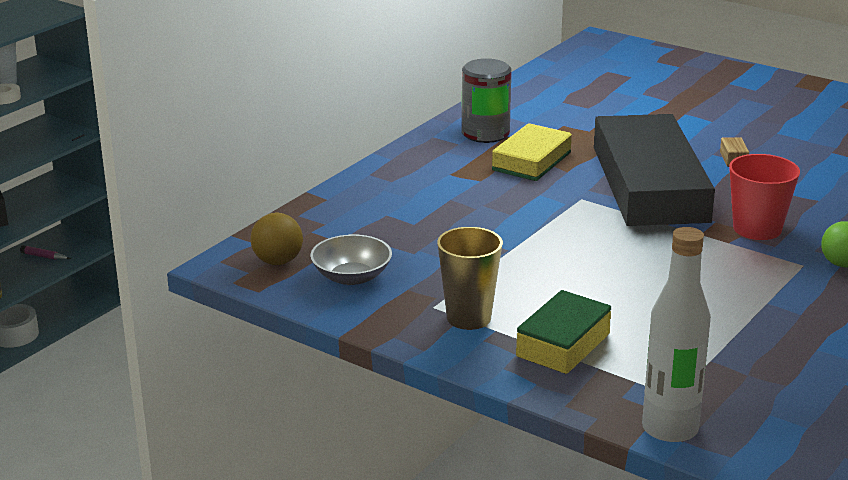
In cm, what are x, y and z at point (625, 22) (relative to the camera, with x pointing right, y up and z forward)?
(67.8, 73.2, 481.4)

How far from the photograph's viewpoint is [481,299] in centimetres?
167.1

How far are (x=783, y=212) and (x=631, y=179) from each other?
0.204 meters

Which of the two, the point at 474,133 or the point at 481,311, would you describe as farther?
the point at 474,133

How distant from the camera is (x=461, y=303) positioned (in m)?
1.673

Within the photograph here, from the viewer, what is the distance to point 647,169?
195.6 centimetres

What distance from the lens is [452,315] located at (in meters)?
1.692

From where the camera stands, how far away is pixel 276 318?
173.0cm

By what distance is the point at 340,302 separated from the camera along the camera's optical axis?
1.751 m

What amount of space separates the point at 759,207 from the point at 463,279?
448mm

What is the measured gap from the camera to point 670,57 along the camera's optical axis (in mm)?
2467

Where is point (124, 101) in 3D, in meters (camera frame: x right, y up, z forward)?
(-0.369, 0.171, 1.762)

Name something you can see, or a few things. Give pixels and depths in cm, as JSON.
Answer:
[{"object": "bottle", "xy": [678, 345], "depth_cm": 144.1}, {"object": "cup", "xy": [469, 275], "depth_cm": 164.8}]

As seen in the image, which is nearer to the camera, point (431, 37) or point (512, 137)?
point (512, 137)

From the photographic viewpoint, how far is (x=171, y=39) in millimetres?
1801

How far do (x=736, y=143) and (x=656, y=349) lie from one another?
0.720 metres

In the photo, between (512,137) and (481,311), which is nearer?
(481,311)

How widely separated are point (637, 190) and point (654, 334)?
475mm
